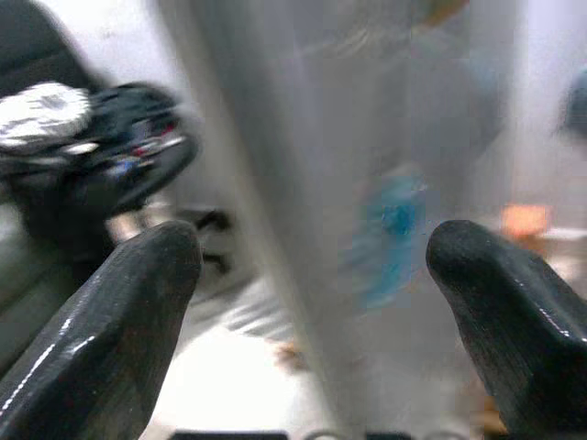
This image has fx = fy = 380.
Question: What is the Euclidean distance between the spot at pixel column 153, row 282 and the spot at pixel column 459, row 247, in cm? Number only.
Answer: 6.7

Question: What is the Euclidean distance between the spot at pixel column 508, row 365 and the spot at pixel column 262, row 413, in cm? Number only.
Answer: 91.4

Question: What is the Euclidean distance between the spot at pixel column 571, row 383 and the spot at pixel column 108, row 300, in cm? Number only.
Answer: 7.6

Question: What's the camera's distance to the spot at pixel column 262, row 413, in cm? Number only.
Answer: 87.0

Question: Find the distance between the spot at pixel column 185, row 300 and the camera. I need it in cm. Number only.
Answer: 9.2

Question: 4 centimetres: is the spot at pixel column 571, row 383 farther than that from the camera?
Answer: Yep

